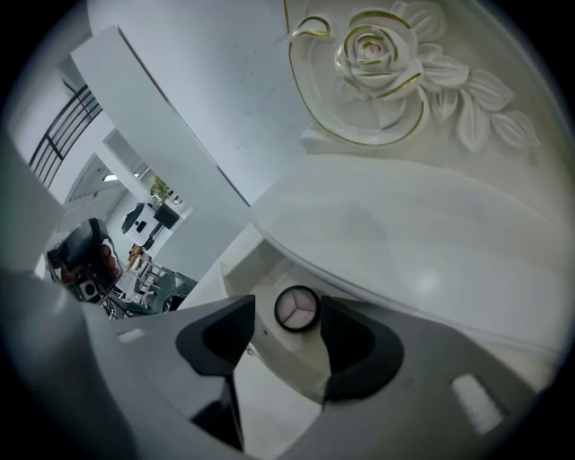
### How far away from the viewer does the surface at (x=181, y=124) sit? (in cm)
Approximately 42.9 cm

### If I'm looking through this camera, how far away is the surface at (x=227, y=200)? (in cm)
Approximately 73.4 cm

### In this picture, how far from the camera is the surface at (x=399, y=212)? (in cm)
Approximately 8.0 cm

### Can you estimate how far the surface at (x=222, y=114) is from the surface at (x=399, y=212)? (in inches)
Approximately 16.0 in

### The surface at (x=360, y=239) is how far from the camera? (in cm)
Approximately 8.4 cm

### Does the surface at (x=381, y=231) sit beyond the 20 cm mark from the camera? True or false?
False

